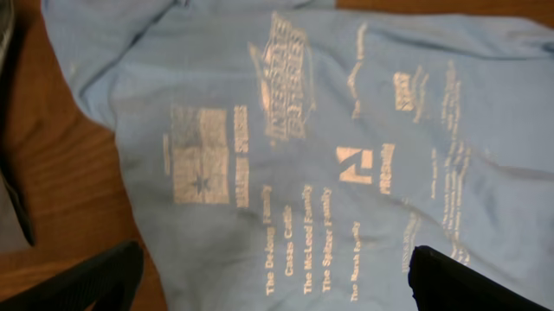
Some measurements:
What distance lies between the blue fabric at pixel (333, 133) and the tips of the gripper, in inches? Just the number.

8.2

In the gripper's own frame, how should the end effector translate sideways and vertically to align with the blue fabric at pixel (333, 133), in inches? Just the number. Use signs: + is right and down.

(2.3, 1.3)

